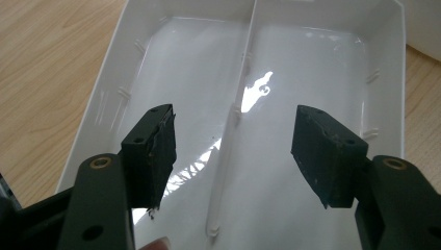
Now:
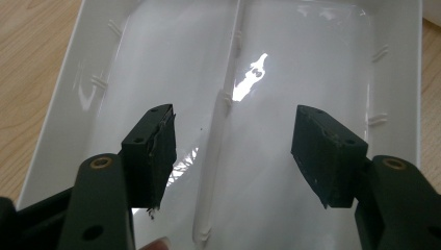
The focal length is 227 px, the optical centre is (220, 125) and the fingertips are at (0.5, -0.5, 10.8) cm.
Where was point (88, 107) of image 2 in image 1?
[114, 115]
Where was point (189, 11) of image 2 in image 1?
[206, 34]
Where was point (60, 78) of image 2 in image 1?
[94, 88]
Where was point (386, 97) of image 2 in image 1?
[377, 114]
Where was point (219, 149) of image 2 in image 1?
[228, 155]
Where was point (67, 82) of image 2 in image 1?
[98, 91]
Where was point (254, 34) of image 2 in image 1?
[262, 55]
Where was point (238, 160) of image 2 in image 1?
[246, 166]
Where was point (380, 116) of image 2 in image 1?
[372, 130]
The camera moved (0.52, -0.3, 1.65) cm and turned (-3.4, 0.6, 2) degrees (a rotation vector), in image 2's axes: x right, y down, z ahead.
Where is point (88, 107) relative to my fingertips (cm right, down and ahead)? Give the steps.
Match in image 1: (114, 115)
Lens distortion: small
Corrected for the turn = (114, 115) rotated by (3.4, -0.6, -2) degrees = (110, 105)
Shift in x = 110 - 88 = 22 px
Pixels from centre = 110 - 220 = -110 px
Depth = (focal length * move right - pixels from centre * move ahead) / shift = (227 * 0.52 - (-110) * 1.65) / 22 = (118.04 - (-181.5)) / 22 = 299.54 / 22 = 13.6 cm
Right of the camera = (x - centre x) * depth / focal length = (88 - 220) * 13.6 / 227 = -7.9 cm
Down from the camera = (y - centre y) * depth / focal length = (107 - 125) * 13.6 / 227 = -1.1 cm
Offset = (right, down, depth) - fingertips = (-7.9, -1.1, 13.6) - (0.5, -0.5, 10.8) = (-8.4, -0.6, 2.8) cm
Would closing now pinch that exact spot? no
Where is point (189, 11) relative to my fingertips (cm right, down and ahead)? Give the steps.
Match in image 1: (206, 34)
Lens distortion: small, but there's too little parallax to triangulate reliably
Depth: about 15.1 cm
Right of the camera = (x - centre x) * depth / focal length = (189 - 220) * 15.1 / 227 = -2.1 cm
Down from the camera = (y - centre y) * depth / focal length = (11 - 125) * 15.1 / 227 = -7.6 cm
Offset = (right, down, depth) - fingertips = (-2.1, -7.6, 15.1) - (0.5, -0.5, 10.8) = (-2.6, -7.1, 4.3) cm
Would closing now pinch that exact spot? no
